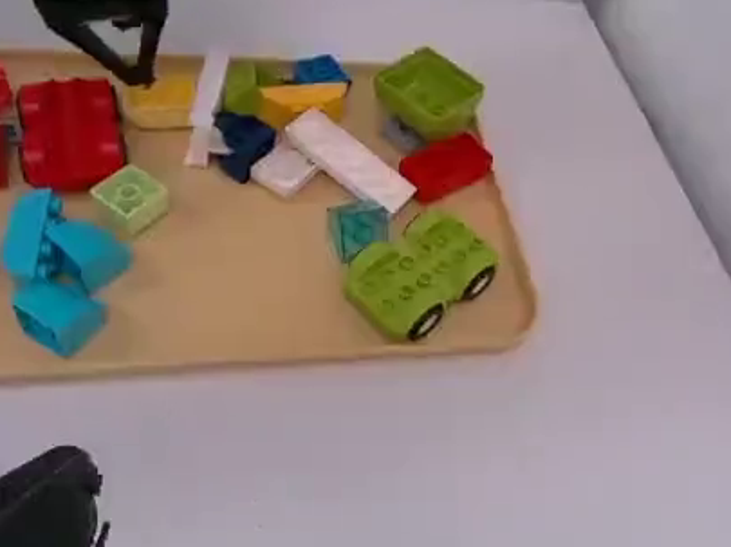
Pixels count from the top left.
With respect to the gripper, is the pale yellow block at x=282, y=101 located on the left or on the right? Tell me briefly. Looks like left.
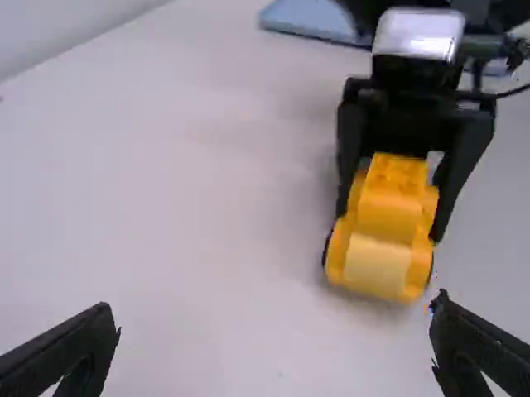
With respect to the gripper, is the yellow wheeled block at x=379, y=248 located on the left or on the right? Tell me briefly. Looks like right.
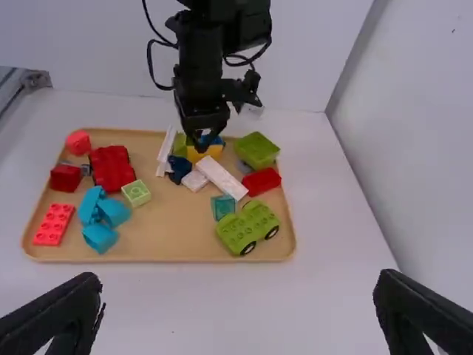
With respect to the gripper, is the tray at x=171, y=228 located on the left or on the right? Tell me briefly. Looks like left.
